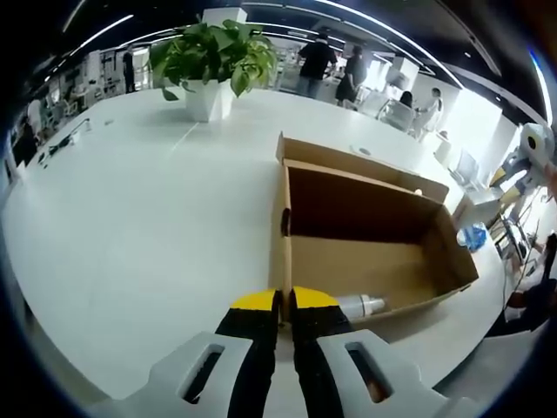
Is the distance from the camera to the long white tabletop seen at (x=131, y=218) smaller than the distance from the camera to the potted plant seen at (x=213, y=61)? Yes.
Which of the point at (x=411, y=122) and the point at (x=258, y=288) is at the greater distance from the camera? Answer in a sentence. Of the point at (x=411, y=122) and the point at (x=258, y=288), the one with the larger depth is the point at (x=411, y=122).
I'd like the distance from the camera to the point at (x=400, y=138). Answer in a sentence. The scene depth at the point at (x=400, y=138) is 0.836 metres.
